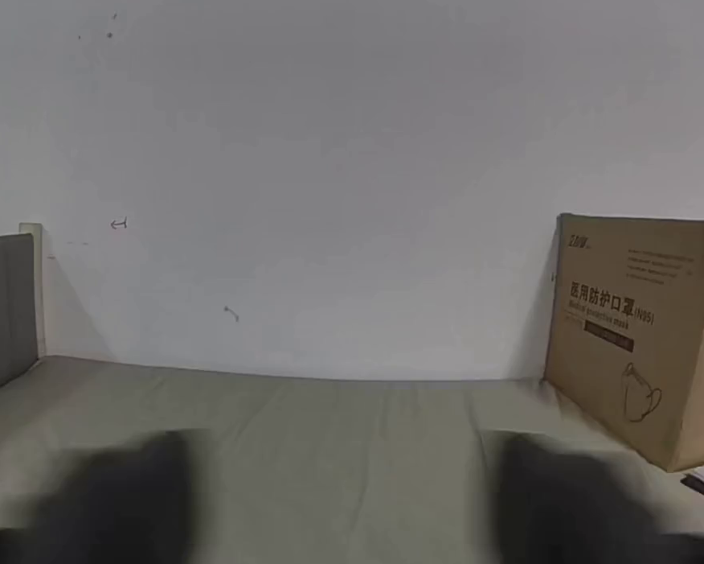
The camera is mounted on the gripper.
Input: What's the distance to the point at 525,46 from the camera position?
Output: 116 centimetres.
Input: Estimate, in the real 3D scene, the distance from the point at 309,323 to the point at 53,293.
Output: Estimated: 76 centimetres.
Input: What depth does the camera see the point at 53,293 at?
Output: Looks like 115 centimetres.
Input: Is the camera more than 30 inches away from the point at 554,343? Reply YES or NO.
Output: YES
